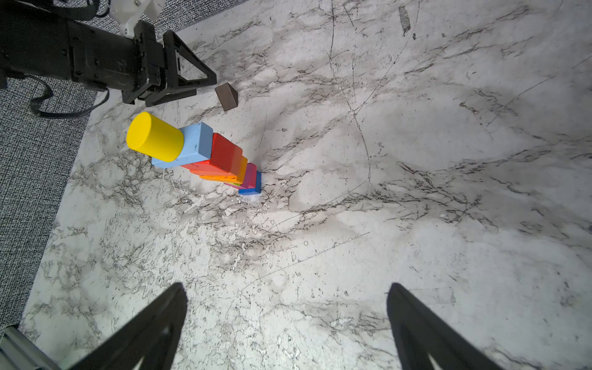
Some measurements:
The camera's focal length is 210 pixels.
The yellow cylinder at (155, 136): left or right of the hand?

left

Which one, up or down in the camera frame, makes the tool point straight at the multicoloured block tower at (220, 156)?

up

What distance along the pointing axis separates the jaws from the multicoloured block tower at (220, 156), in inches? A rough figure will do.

5

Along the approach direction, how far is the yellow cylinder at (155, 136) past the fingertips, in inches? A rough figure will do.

4

